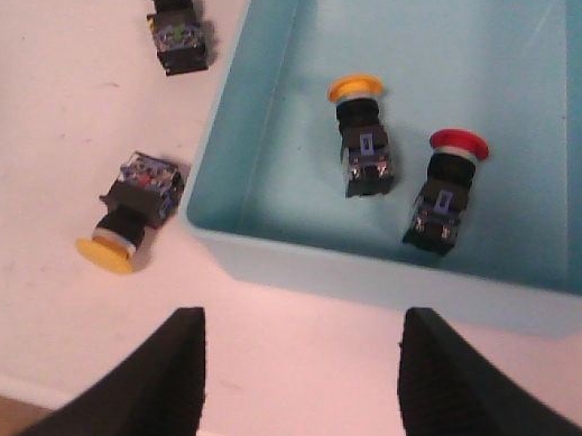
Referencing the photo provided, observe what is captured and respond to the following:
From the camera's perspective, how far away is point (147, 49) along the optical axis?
438mm

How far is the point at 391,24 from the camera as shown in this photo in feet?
1.44

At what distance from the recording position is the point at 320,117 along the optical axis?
1.335 ft

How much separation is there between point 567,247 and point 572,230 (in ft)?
0.04

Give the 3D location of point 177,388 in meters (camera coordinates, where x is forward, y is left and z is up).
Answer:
(0.094, 0.019, -0.029)

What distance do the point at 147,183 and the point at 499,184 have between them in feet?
0.79

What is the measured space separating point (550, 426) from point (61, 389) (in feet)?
1.06

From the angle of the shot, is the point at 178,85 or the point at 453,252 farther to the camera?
the point at 178,85

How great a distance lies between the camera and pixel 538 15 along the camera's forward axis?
442mm

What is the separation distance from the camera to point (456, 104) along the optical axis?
0.41 m

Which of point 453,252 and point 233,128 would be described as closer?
point 233,128

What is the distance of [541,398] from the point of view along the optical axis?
1.085ft

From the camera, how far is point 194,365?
0.10 m

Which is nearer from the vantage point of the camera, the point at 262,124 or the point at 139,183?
the point at 139,183

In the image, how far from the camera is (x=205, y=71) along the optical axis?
0.43 meters

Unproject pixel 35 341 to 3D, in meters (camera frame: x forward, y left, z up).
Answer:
(0.347, 0.157, -0.076)

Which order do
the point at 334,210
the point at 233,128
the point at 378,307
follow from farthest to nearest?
the point at 334,210 > the point at 378,307 > the point at 233,128

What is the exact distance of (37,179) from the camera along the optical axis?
0.39 metres

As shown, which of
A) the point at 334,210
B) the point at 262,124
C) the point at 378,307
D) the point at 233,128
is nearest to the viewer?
the point at 233,128

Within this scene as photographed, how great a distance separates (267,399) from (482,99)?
0.868ft

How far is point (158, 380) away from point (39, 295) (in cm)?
31.0

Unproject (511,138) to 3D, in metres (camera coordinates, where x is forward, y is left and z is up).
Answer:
(0.398, -0.160, 0.058)

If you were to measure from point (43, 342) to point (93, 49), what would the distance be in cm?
22.8
